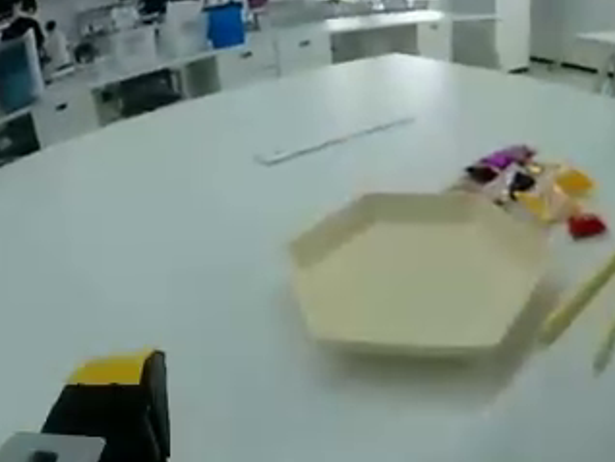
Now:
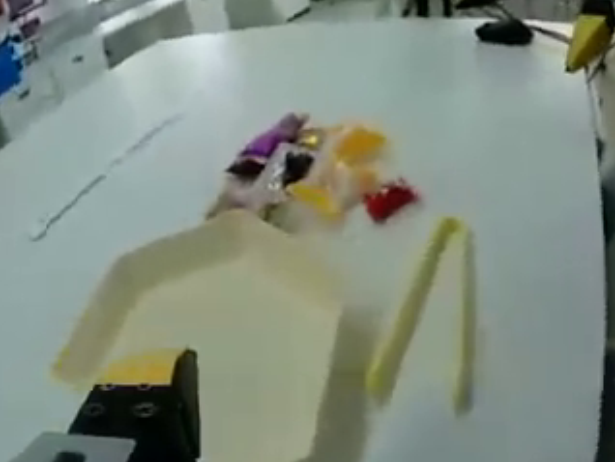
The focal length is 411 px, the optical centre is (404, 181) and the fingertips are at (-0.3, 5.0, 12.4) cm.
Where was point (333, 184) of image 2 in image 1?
[550, 201]
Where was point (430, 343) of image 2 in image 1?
[590, 322]
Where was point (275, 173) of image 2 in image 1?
[506, 181]
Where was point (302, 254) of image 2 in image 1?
[523, 233]
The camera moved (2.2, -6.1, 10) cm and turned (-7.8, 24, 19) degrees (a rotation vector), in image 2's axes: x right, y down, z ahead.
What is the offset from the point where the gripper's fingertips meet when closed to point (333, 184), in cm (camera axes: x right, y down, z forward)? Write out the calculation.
In image 1: (550, 201)
Lens distortion: small
Corrected for the turn = (550, 201) rotated by (7.8, -24, -19) degrees = (365, 127)
Disparity in y = 127 - 184 = -57 px
Pixels from centre = 127 - 181 = -54 px
Depth = (focal length * move down - pixels from centre * move ahead) / disparity = (411 * (-6.1) - (-54) * 10) / (-57) = (-2507.1 - (-540)) / (-57) = -1967.1 / (-57) = 34.5 cm
Right of the camera = (x - centre x) * depth / focal length = (333 - 404) * 34.5 / 411 = -6.0 cm
Down from the camera = (y - centre y) * depth / focal length = (184 - 181) * 34.5 / 411 = 0.3 cm
Offset = (right, down, depth) - fingertips = (-6.0, 0.3, 34.5) - (-0.3, 5.0, 12.4) = (-5.7, -4.7, 22.1) cm
Would closing now pinch that exact spot? no
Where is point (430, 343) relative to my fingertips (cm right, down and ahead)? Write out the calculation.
In image 1: (590, 322)
Lens distortion: noticeable, but triangulation still works here
Corrected for the turn = (590, 322) rotated by (7.8, -24, -19) degrees = (429, 219)
Disparity in y = 219 - 343 = -124 px
Pixels from centre = 219 - 181 = 38 px
Depth = (focal length * move down - pixels from centre * move ahead) / disparity = (411 * (-6.1) - 38 * 10) / (-124) = (-2507.1 - 380) / (-124) = -2887.1 / (-124) = 23.3 cm
Right of the camera ~ 1.6 cm
Down from the camera ~ 9.7 cm
Offset = (right, down, depth) - fingertips = (1.6, 9.7, 23.3) - (-0.3, 5.0, 12.4) = (1.9, 4.7, 10.9) cm
Would closing now pinch that exact spot? no
